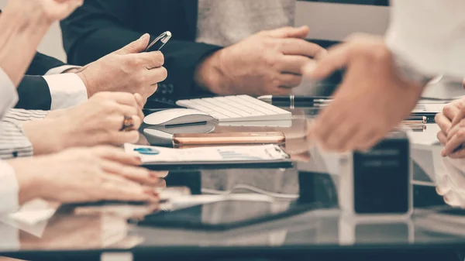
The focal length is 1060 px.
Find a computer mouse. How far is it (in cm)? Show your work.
Position in the image: (177, 117)
Opposite edges: (143, 119), (214, 118)
Span in the image = sqrt((214 - 143)^2 + (119 - 118)^2) = 71 px
Actual span ≈ 10.5 cm
Depth = focal length * actual span / span in the image = 1060 * 10.5 / 71 = 156.8 cm
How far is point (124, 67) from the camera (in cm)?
159.0
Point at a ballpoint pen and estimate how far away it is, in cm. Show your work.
Position in the image: (295, 99)
Opposite edges: (258, 98), (331, 99)
Span in the image = sqrt((331 - 258)^2 + (99 - 98)^2) = 73 px
Actual span ≈ 12.0 cm
Depth = focal length * actual span / span in the image = 1060 * 12.0 / 73 = 174.2 cm
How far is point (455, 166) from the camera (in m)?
1.32
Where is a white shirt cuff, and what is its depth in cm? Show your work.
Position in the image: (66, 91)
Opposite edges: (43, 77), (87, 98)
Span in the image = sqrt((87 - 43)^2 + (98 - 77)^2) = 49 px
Actual span ≈ 7.2 cm
Depth = focal length * actual span / span in the image = 1060 * 7.2 / 49 = 155.8 cm
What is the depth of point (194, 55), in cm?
184.4
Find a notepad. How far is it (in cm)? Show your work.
Position in the image: (209, 154)
Opposite edges: (125, 149), (288, 156)
Span in the image = sqrt((288 - 125)^2 + (156 - 149)^2) = 163 px
Actual span ≈ 20.6 cm
Depth = focal length * actual span / span in the image = 1060 * 20.6 / 163 = 134.0 cm
